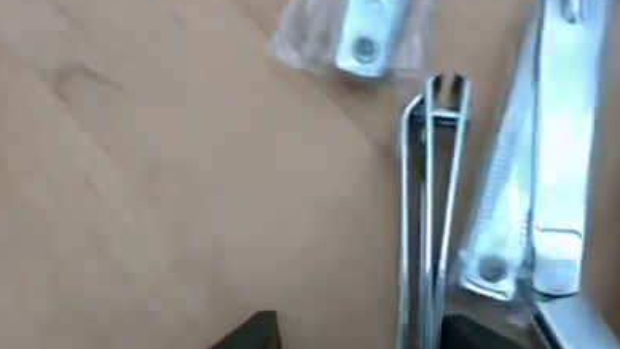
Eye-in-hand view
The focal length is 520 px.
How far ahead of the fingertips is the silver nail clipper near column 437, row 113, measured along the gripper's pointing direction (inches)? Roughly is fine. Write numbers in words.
one inch
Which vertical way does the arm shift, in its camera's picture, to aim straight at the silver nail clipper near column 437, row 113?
up
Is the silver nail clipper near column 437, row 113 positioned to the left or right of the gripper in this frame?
right
